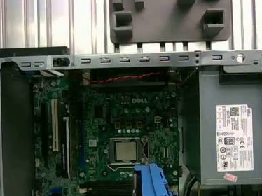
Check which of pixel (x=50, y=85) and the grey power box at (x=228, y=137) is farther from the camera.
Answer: Pixel (x=50, y=85).
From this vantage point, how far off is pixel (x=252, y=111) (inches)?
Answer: Approx. 12.5in.
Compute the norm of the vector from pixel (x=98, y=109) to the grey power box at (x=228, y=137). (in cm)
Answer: Approx. 22.6cm.
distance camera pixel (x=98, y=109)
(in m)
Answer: Approx. 0.466m.
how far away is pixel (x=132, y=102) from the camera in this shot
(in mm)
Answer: Approx. 466mm.
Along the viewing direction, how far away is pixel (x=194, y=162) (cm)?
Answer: Approx. 35.8cm.
